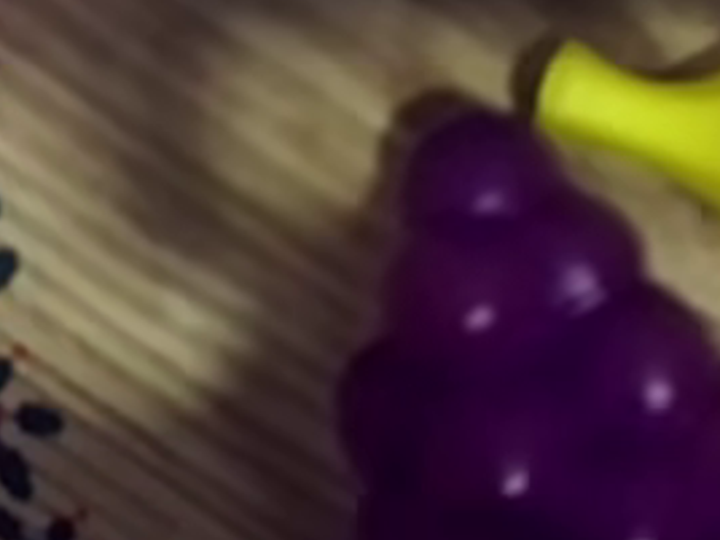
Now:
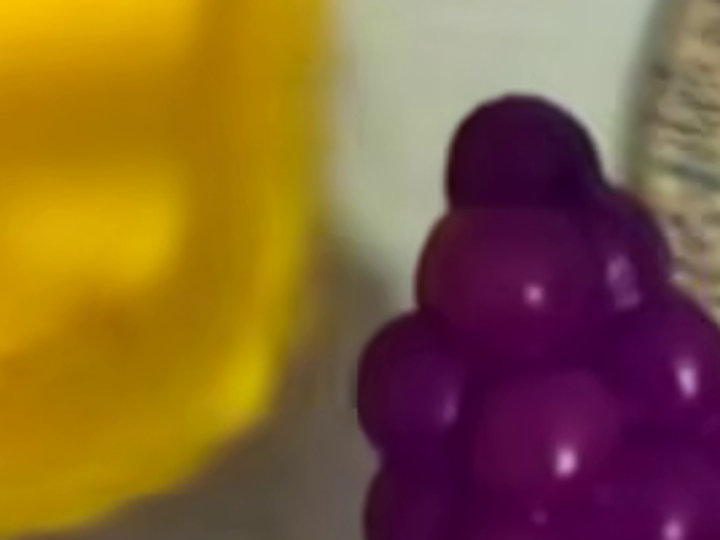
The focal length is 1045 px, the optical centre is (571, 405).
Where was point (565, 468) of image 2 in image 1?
moved
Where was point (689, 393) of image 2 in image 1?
moved
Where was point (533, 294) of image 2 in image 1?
moved
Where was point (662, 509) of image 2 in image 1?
moved
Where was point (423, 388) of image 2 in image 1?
moved
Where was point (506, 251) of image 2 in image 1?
moved
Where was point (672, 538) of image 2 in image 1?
moved
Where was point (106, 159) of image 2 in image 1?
out of view
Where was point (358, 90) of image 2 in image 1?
out of view
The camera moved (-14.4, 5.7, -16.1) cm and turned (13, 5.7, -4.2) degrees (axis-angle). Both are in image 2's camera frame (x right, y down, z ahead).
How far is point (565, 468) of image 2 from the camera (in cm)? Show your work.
Match in image 1: it moved, so can't triangulate
Depth ≈ 11.9 cm
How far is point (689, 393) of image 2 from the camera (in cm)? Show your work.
Match in image 1: it moved, so can't triangulate
Depth ≈ 12.7 cm
